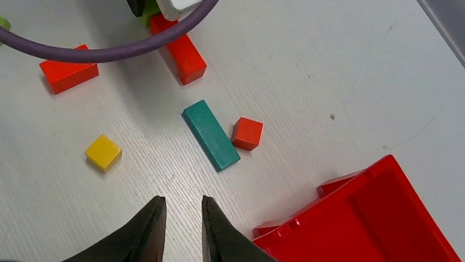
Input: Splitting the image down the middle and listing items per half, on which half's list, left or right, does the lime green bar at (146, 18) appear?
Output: left
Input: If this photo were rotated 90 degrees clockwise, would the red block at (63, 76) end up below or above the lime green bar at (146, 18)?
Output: above
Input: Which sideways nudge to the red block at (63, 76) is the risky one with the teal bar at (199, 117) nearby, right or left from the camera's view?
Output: right
